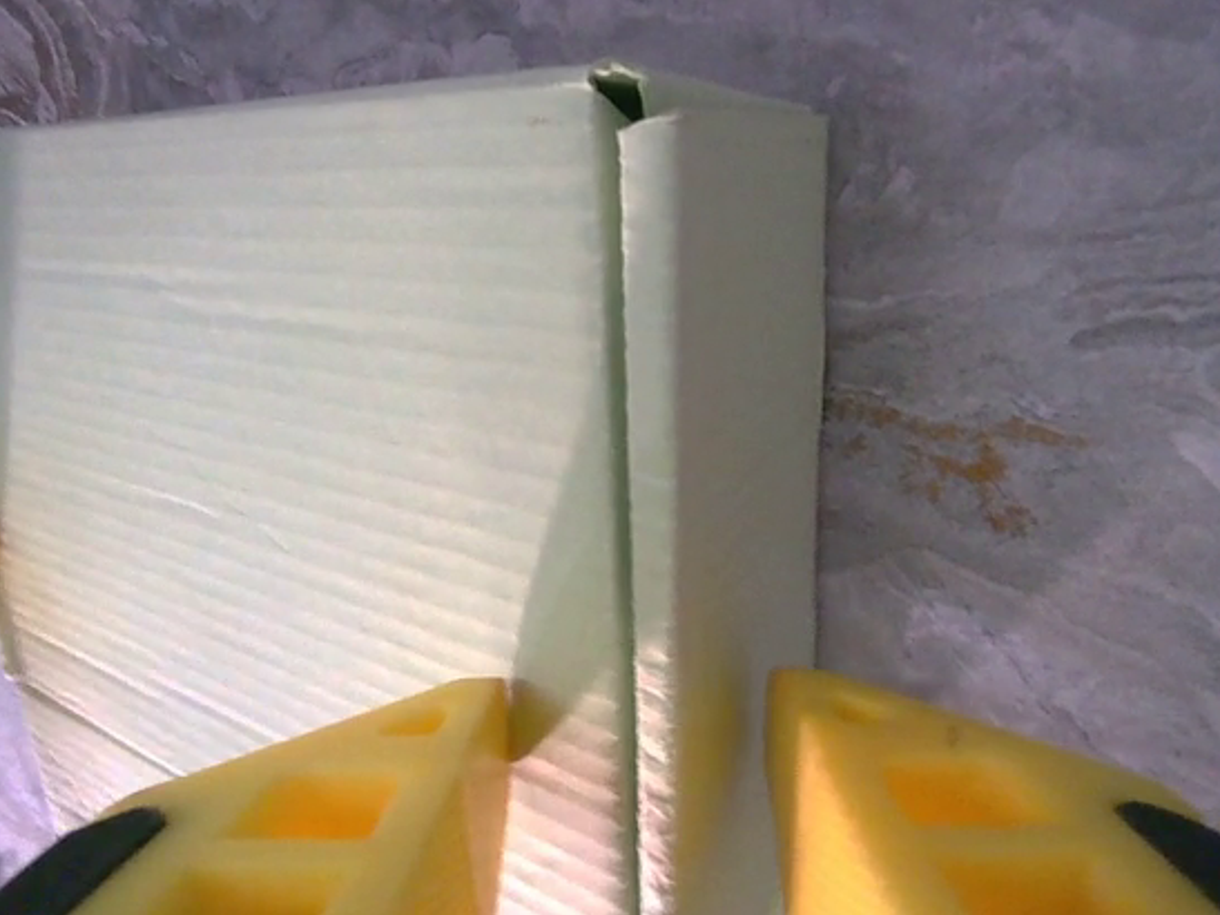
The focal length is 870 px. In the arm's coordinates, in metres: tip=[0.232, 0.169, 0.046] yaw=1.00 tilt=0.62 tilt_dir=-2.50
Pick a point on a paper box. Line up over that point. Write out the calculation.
Paper box: pixel (357, 400)
Spot straight below the gripper: (641, 714)
Gap right in the picture: about -0.031 m
Gap up in the picture: about 0.033 m
Picture right, in the arm's axes = (cos(yaw), sin(yaw)) = (cos(1.00), sin(1.00)) = (0.540, 0.841)
Picture up, in the arm's axes = (-sin(yaw), cos(yaw)) = (-0.841, 0.540)
Move = gap right * picture right + gap up * picture up = -0.031 * (0.540, 0.841) + 0.033 * (-0.841, 0.540) = (-0.044, -0.008) m
Goal = tip + move = (0.232, 0.169) + (-0.044, -0.008) = (0.188, 0.161) m
Length of the move = sqrt((-0.044)^2 + (-0.008)^2) = 0.045 m
Lined up already (within 0.02 m)? 0.045 >= 0.02, so no
